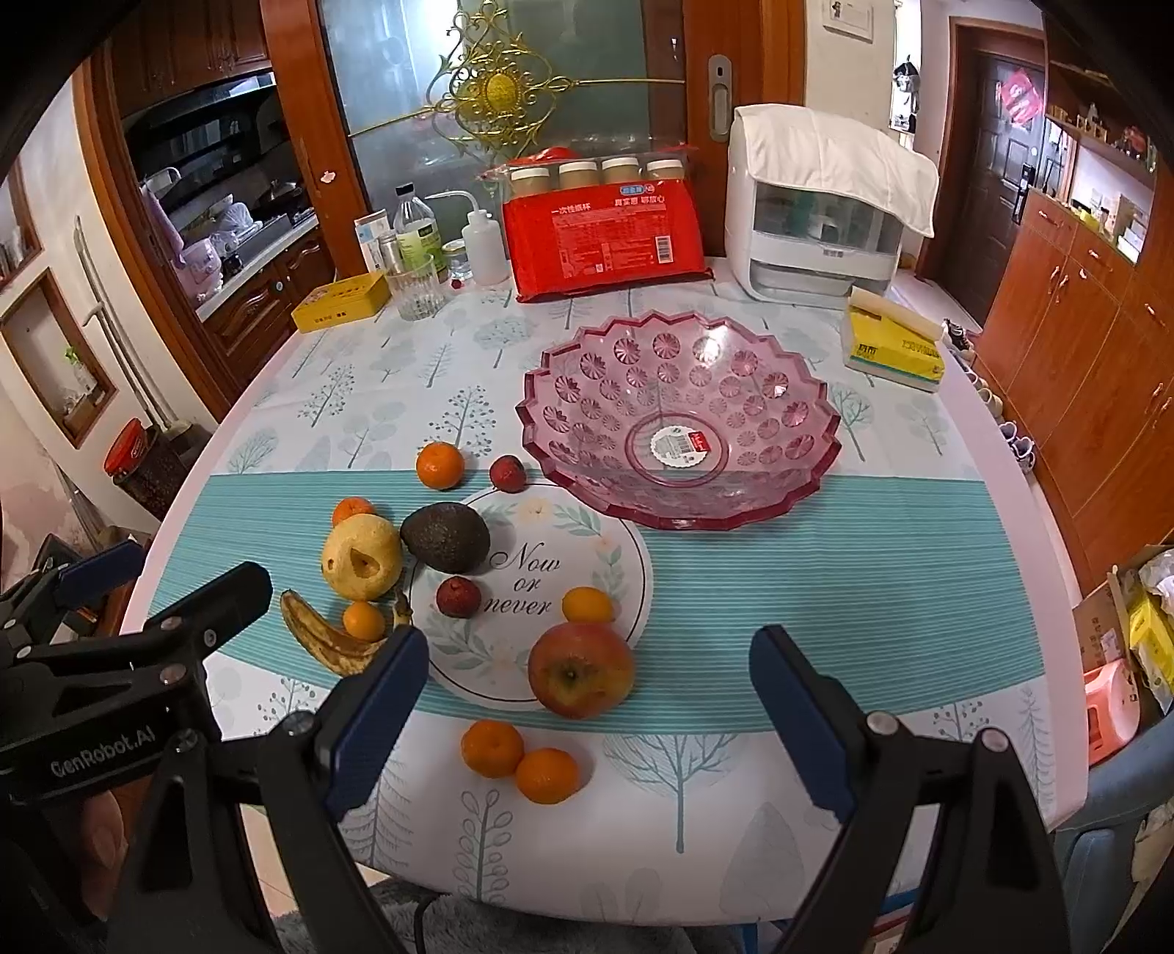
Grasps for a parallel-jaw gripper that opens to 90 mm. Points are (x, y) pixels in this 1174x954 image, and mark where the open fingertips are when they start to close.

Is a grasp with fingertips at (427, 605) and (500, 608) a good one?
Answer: Yes

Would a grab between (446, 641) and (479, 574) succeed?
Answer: No

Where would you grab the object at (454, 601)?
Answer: [[433, 597], [495, 610]]

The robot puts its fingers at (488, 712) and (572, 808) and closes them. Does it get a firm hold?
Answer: Yes

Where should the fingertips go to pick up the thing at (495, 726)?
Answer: [[504, 707], [546, 820]]

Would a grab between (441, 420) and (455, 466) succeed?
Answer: No

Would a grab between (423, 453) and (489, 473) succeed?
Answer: Yes

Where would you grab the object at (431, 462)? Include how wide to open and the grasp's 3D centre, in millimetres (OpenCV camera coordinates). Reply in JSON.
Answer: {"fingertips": [[415, 491], [474, 459]], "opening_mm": 64, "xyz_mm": [-137, -28, 410]}

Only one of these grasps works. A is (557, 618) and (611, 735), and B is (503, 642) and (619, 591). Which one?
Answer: A

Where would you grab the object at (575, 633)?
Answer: [[520, 697], [646, 651]]

